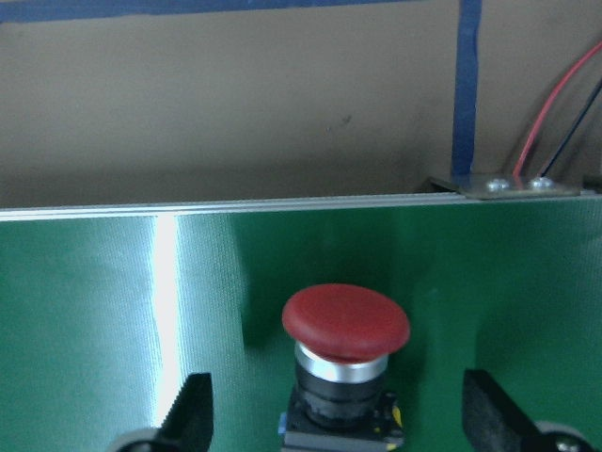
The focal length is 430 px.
From the look of it, pixel (546, 274) is 0.147 metres from the camera.
From the look of it, pixel (388, 131) is 0.207 metres from the camera.
From the camera's viewpoint, the closer of pixel (533, 224) and pixel (80, 123) is pixel (533, 224).
The estimated depth of pixel (520, 397) from the camera is 0.157 metres.
